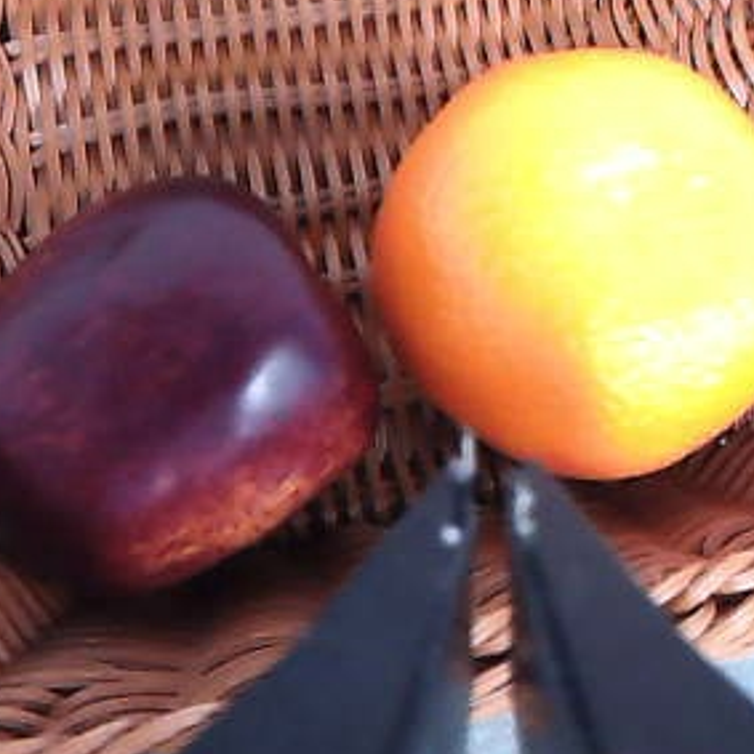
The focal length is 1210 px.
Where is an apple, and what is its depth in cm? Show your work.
Position in the image: (163, 384)
Endpoints: (65, 228), (240, 548)
Size in pixels = √((240 − 65)² + (548 − 228)²) = 365 px
Physical size ≈ 5.6 cm
Depth = focal length × physical size ÷ size in pixels = 1210 × 5.6 ÷ 365 = 18.6 cm
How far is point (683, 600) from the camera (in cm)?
18.2
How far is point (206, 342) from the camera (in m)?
0.178
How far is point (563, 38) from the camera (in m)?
0.276
